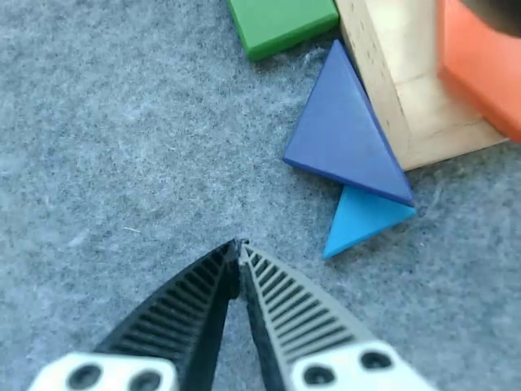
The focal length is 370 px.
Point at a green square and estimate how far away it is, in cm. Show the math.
Pixel: (272, 26)
Endpoints: (238, 30), (327, 30)
Apparent span = 327 − 238 = 89 px
Physical span ≈ 3.2 cm
Distance from the camera = focal length × physical span / apparent span = 370 × 3.2 / 89 = 13.3 cm
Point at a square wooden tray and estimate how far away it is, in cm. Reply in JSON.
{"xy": [389, 34], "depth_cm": 13.3}
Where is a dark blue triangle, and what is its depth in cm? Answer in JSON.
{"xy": [339, 142], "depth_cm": 12.1}
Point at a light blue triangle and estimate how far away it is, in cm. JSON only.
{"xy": [364, 213], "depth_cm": 12.2}
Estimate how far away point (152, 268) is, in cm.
14.1
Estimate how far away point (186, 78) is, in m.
0.15
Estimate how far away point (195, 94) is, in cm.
14.5
